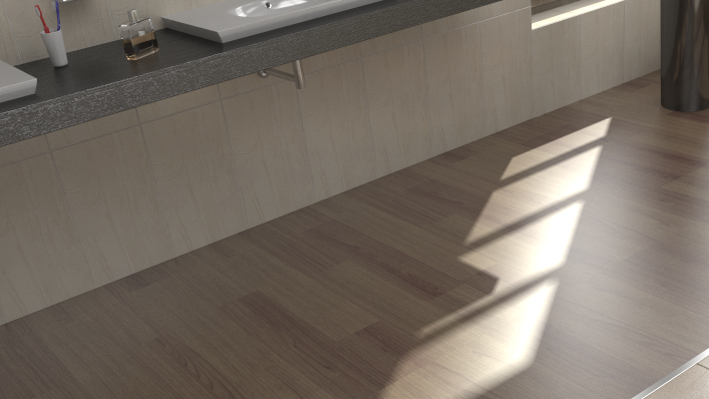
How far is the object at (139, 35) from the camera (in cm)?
256.1
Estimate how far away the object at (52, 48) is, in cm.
256.7
